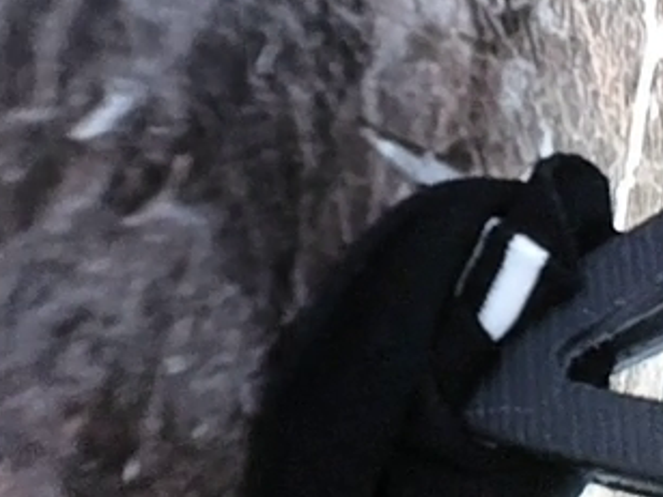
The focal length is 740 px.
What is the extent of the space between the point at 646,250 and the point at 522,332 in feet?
0.065

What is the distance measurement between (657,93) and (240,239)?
0.401 ft

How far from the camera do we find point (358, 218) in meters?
0.089

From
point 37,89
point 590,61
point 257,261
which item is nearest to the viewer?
point 37,89

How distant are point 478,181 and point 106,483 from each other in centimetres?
6.0

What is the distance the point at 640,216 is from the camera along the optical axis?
0.161 m

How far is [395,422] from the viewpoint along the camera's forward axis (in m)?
0.087

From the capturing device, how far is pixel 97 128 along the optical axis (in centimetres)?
6.2

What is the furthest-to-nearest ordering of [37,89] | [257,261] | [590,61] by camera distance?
[590,61], [257,261], [37,89]

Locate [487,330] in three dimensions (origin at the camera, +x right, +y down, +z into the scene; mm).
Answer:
(20, 11, 94)

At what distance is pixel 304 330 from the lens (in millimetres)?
86

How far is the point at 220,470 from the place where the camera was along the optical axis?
0.080m

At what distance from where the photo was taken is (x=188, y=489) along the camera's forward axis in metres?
0.078

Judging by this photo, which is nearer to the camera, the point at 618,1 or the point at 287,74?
the point at 287,74

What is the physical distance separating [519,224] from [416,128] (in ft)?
0.061

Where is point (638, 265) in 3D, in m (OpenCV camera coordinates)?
(0.040, 0.003, 0.091)

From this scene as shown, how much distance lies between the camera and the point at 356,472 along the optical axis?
84 mm

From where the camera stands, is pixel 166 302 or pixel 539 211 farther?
pixel 539 211

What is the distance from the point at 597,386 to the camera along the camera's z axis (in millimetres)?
95

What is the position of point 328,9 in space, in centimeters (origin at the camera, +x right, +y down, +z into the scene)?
(-0.1, -2.6, 7.9)

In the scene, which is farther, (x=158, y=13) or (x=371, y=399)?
(x=371, y=399)

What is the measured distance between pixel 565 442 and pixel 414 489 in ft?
0.063

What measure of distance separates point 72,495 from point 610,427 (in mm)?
60
